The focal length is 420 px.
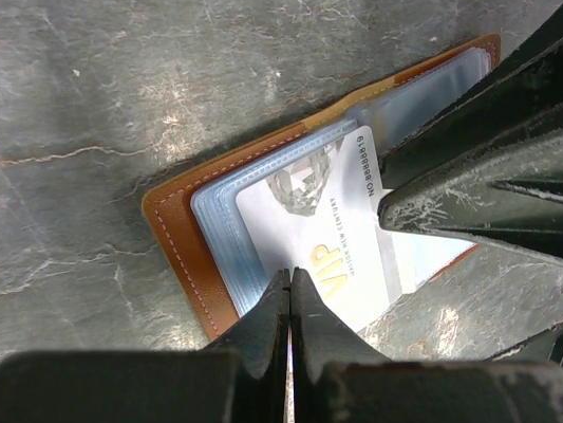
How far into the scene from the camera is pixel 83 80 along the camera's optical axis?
0.109 meters

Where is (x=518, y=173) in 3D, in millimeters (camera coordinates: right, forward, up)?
(69, 117, 11)

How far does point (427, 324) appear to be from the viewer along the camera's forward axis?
22.8 cm

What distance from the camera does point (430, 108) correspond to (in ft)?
0.525

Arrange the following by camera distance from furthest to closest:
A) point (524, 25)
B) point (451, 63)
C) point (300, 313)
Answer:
point (524, 25), point (451, 63), point (300, 313)

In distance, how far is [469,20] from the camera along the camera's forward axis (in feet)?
0.550

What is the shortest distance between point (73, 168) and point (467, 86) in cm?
14.9

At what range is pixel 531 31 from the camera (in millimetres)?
189

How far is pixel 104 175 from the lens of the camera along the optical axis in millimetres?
118

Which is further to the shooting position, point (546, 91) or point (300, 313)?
point (546, 91)

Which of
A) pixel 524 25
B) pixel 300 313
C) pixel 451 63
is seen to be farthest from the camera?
pixel 524 25

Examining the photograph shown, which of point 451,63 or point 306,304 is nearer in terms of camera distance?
point 306,304

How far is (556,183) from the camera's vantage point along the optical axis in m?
0.118

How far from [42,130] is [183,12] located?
0.159ft

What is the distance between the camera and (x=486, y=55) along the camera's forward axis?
17.0cm

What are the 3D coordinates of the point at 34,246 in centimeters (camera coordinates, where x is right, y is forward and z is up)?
(-6.8, 11.6, -1.0)

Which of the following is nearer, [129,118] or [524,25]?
[129,118]

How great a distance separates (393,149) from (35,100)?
0.110 metres

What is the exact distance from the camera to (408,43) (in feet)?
0.512

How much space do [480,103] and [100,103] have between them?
113mm

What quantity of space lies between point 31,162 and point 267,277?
0.261ft

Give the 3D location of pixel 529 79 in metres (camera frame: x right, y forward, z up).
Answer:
(0.076, 0.125, 0.040)

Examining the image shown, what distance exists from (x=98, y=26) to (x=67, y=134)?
2.9cm
